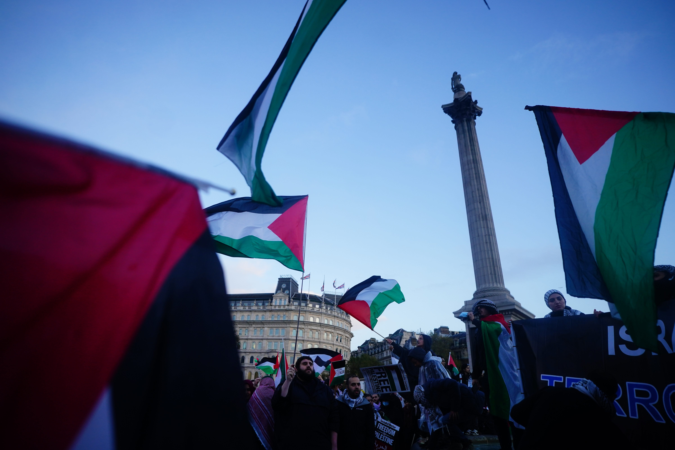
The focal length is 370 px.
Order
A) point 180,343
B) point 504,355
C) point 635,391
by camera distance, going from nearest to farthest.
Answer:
point 180,343 < point 635,391 < point 504,355

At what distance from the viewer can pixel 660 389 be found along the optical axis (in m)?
3.75

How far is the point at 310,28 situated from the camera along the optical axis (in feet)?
11.0

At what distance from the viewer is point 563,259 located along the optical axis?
160 inches

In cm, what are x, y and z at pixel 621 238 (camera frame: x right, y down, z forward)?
(278, 14, 359)

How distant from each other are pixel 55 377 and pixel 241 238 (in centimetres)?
526

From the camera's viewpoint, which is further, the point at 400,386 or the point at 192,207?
the point at 400,386

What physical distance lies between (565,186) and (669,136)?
3.30ft

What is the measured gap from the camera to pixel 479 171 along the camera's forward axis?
27.3 m

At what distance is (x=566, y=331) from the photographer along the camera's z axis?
471cm

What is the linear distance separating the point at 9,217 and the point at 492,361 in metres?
5.86

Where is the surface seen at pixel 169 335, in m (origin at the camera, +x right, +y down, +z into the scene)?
(-0.75, 0.49, 1.63)

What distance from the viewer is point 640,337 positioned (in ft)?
10.6

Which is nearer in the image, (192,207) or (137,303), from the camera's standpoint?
(137,303)

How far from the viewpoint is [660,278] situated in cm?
414

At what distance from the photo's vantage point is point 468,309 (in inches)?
891

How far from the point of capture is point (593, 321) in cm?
453

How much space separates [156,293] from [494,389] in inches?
208

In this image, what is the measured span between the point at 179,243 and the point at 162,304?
35cm

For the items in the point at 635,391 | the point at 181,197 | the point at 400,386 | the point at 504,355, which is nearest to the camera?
the point at 181,197

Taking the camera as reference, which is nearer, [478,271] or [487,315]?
[487,315]

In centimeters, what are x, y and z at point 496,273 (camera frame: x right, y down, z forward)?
(1054, 323, 2430)

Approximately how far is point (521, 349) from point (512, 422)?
933 mm
